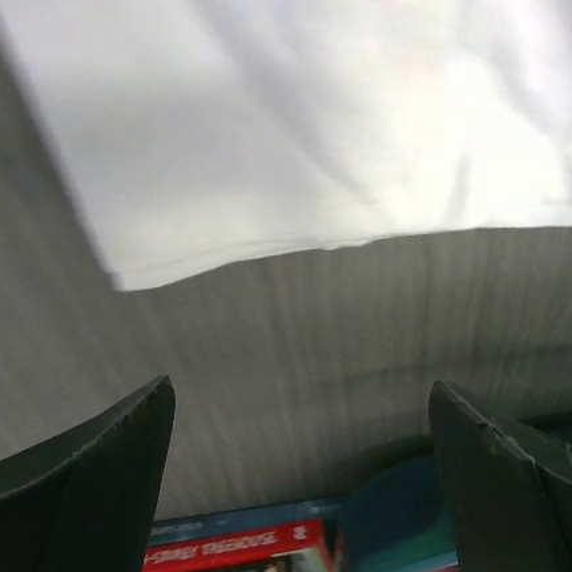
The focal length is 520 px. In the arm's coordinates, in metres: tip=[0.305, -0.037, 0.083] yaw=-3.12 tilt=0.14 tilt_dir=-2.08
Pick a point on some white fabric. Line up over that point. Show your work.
White fabric: at (220, 132)
Going straight down, the gripper lands at: (295, 253)
Gap right in the picture ~ -0.023 m
Gap up in the picture ~ 0.046 m
Picture right, in the arm's axes = (cos(yaw), sin(yaw)) = (cos(-3.12), sin(-3.12)) = (-1.000, -0.022)
Picture up, in the arm's axes = (-sin(yaw), cos(yaw)) = (0.022, -1.000)
Move = gap right * picture right + gap up * picture up = -0.023 * (-1.000, -0.022) + 0.046 * (0.022, -1.000) = (0.024, -0.045) m
Target = tip + move = (0.305, -0.037) + (0.024, -0.045) = (0.329, -0.082) m
Length of the move = sqrt(0.024**2 + (-0.045)**2) = 0.051 m
Already lined up (within 0.02 m)? 0.051 >= 0.02, so no
